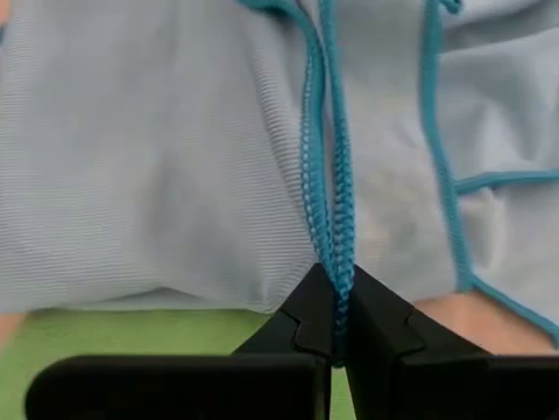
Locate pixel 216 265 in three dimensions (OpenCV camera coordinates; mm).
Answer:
(-24, 21, 144)

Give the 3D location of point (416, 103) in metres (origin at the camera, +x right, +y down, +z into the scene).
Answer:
(0.073, -0.057, 0.197)

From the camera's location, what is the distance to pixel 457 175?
18.7 centimetres

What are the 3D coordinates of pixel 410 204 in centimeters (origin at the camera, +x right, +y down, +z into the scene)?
(6.4, -0.3, 17.9)

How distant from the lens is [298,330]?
6.5 centimetres

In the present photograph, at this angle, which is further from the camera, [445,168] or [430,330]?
[445,168]

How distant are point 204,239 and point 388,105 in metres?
0.12

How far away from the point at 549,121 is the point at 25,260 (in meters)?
0.26

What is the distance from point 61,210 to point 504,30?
238 millimetres

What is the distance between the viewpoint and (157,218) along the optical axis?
155 millimetres

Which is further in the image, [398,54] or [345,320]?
[398,54]

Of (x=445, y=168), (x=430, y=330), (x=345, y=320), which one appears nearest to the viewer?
(x=430, y=330)

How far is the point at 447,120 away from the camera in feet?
0.67

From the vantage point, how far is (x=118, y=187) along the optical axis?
15.9 centimetres

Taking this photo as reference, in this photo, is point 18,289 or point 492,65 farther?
point 492,65

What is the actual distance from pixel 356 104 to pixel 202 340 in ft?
0.45

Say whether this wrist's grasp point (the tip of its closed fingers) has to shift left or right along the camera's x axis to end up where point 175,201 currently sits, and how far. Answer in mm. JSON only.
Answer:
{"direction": "left", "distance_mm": 58}

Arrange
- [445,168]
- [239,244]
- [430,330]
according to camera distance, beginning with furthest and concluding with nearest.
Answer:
1. [445,168]
2. [239,244]
3. [430,330]

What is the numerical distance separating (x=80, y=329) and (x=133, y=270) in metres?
0.05

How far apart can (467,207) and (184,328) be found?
147mm

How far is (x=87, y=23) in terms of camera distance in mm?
179

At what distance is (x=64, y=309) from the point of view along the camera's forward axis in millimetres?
168

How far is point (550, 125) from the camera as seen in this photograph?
0.659 feet

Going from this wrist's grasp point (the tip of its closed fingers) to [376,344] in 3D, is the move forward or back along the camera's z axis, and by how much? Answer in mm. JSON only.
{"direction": "back", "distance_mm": 42}

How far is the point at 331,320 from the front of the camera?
0.228 feet

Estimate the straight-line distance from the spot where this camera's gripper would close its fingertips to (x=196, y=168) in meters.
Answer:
0.08

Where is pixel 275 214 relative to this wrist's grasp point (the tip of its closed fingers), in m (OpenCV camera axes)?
(-0.017, -0.018, 0.023)
